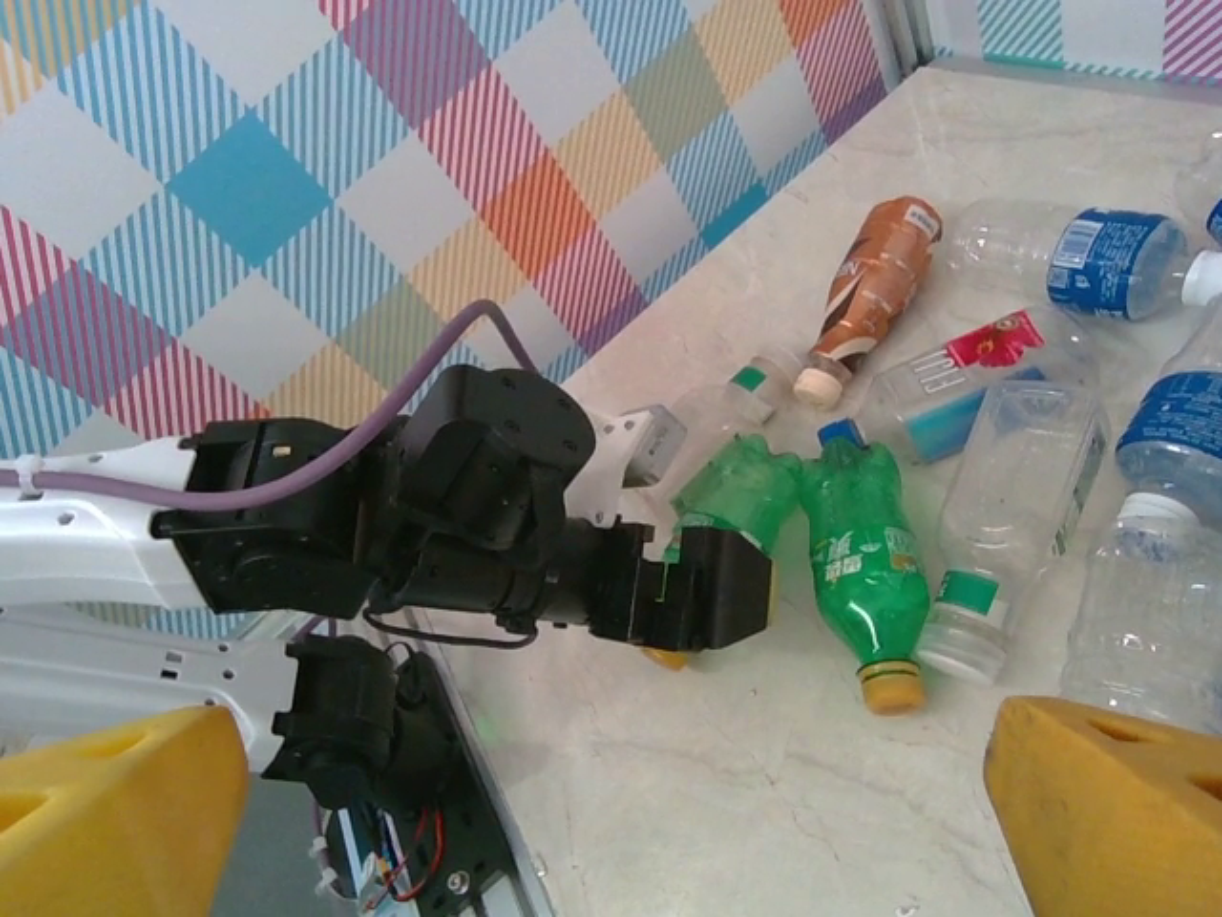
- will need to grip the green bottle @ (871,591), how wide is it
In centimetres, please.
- Roughly 6 centimetres.
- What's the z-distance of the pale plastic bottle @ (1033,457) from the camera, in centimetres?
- Roughly 39 centimetres.
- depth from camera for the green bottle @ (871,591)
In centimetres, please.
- Roughly 40 centimetres.
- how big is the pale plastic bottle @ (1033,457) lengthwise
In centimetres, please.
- Roughly 17 centimetres.
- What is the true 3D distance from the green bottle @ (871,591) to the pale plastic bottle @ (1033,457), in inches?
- Roughly 4 inches.
